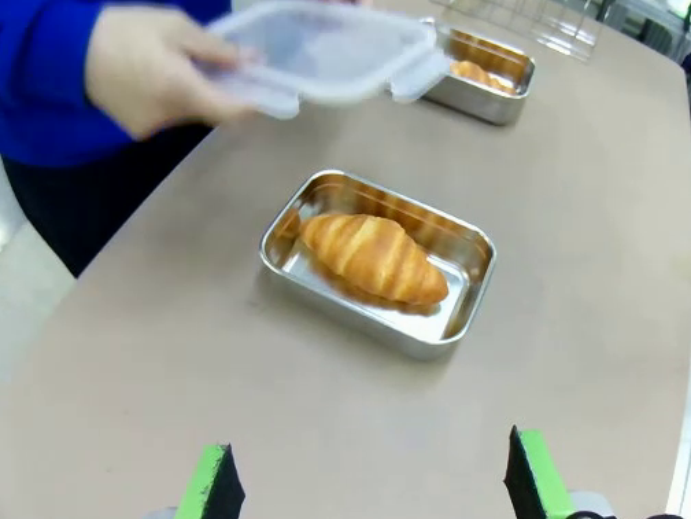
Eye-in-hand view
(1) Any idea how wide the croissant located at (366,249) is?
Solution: approximately 2.7 inches
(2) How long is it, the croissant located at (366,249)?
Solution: approximately 5.5 inches
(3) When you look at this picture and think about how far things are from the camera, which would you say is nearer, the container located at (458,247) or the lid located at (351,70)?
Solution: the lid
